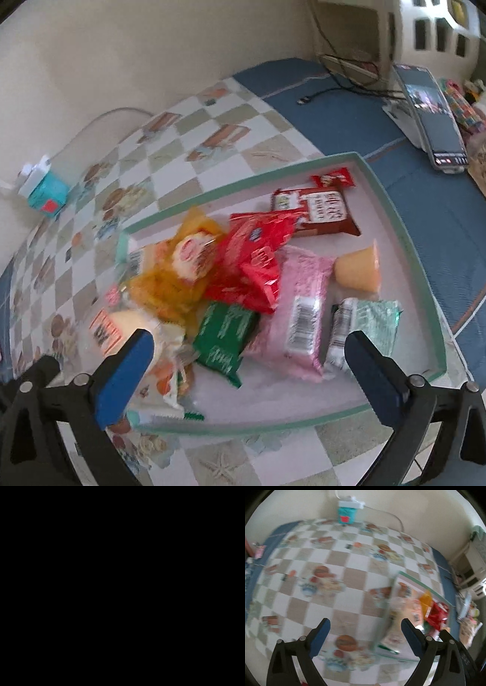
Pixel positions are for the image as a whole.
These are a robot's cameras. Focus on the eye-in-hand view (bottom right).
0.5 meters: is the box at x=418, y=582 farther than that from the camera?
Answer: no
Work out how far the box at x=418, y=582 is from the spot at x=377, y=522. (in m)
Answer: 0.378 meters
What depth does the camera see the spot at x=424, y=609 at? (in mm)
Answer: 187 millimeters
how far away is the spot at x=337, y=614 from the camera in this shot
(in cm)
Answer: 20.8 centimeters
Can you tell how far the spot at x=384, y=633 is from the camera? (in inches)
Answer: 8.0 inches
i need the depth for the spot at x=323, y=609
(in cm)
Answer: 20.5 centimeters
